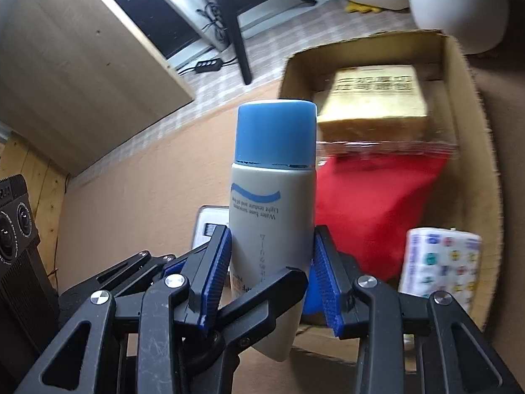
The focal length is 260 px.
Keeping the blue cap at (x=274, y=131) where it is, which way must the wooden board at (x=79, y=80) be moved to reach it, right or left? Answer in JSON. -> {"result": "right"}
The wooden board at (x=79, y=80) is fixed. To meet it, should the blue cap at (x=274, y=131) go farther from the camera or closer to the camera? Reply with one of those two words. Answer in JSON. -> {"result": "farther"}
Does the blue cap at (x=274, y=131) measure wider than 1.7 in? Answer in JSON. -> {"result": false}
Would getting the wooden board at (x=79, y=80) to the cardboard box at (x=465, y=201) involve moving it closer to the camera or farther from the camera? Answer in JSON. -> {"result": "closer"}
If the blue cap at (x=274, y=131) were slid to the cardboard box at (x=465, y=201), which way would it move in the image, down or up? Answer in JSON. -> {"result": "down"}
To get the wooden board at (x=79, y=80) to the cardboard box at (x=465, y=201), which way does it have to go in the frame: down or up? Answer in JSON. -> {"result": "down"}
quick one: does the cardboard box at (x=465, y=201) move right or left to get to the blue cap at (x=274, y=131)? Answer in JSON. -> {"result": "left"}
